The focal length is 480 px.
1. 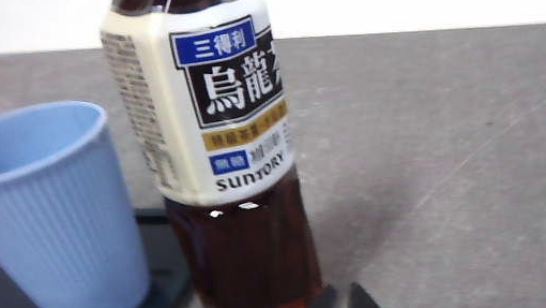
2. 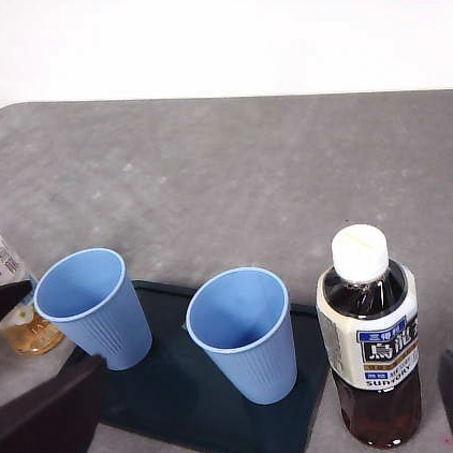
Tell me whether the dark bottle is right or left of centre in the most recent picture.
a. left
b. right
b
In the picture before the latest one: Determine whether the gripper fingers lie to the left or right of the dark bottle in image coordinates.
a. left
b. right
b
